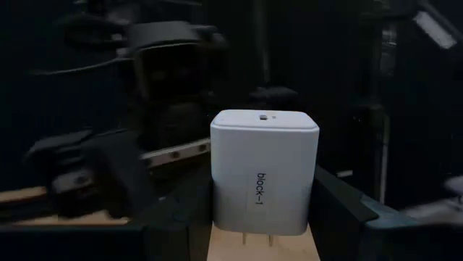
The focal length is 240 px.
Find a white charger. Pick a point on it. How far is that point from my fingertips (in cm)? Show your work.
Where the fingertips would meet: at (254, 173), depth ~ 11.0 cm
White charger: at (264, 141), depth ~ 8.3 cm
Forward = object depth - fingertip depth = 8.3 - 11.0 = -2.7 cm
Right of the fingertips ~ 0.1 cm
Down from the fingertips ~ -1.6 cm
Total distance = sqrt(forward**2 + right**2 + down**2) = sqrt((-2.7)**2 + 0.1**2 + (-1.6)**2) = 3.1 cm
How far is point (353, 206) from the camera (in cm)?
6.6
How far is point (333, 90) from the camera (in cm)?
63.7
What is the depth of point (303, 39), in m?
0.615
